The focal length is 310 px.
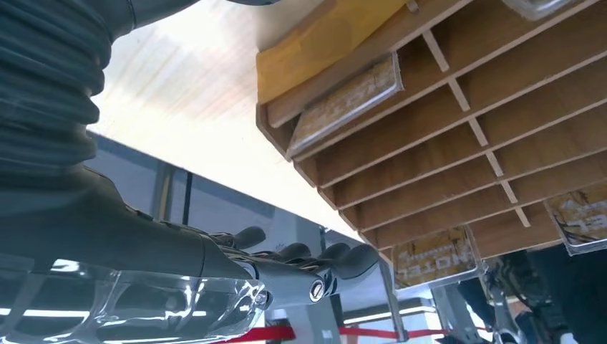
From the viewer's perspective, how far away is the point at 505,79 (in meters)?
0.153

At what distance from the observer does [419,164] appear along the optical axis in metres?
0.190

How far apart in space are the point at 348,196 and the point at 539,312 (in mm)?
1912

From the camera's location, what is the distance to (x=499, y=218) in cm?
21.7

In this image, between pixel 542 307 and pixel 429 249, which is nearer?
pixel 429 249

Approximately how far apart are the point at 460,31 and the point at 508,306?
6.922ft

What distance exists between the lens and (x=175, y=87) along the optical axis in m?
0.232

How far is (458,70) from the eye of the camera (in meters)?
0.145

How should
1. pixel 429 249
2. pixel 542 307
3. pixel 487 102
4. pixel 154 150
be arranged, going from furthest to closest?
pixel 542 307, pixel 154 150, pixel 429 249, pixel 487 102

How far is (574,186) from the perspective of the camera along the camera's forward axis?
0.579ft

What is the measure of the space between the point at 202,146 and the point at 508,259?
2.005 m

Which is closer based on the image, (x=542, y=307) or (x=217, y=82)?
(x=217, y=82)

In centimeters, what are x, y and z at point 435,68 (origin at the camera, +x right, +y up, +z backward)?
(6.7, 5.4, -15.4)

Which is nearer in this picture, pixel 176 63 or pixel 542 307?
pixel 176 63

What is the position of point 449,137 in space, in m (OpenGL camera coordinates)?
(0.088, 0.023, -0.184)

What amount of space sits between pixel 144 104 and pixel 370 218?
0.197m

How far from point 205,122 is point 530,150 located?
0.775 feet

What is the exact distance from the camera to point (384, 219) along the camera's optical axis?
0.220 m

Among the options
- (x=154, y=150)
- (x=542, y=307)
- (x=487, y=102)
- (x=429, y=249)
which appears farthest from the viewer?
(x=542, y=307)

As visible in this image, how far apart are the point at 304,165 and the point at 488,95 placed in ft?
0.361

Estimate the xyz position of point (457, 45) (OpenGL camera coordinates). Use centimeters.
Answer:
(7.6, 6.4, -15.1)

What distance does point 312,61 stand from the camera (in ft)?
0.579

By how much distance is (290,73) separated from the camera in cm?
18.4
